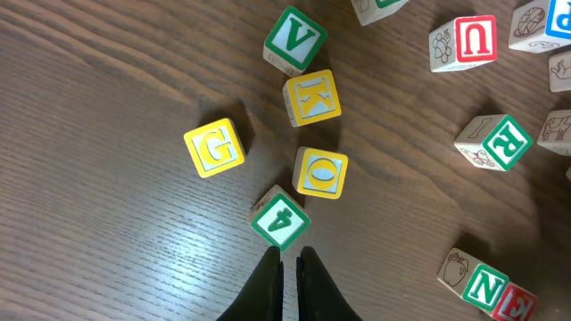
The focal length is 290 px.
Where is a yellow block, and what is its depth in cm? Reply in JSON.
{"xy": [212, 142], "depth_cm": 17.9}
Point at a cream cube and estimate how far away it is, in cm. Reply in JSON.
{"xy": [554, 139], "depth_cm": 22.3}
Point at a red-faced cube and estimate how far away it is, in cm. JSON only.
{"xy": [465, 39], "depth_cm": 19.2}
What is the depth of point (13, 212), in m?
0.20
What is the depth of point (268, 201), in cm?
18.9
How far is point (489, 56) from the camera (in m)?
0.19
